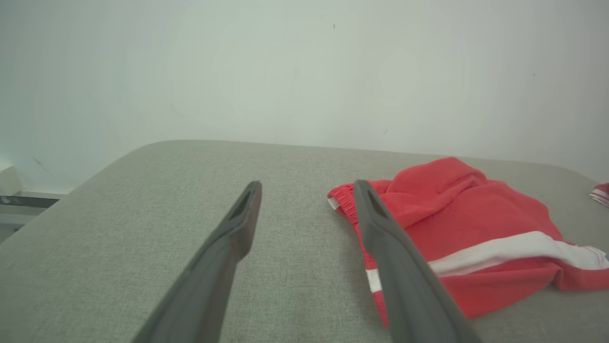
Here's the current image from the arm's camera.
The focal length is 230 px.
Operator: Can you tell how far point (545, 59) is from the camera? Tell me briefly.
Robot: Close to 57.8 centimeters.
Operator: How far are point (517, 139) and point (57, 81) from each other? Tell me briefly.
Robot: Approximately 132.2 centimeters.
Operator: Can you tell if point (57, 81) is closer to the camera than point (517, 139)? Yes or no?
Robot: yes
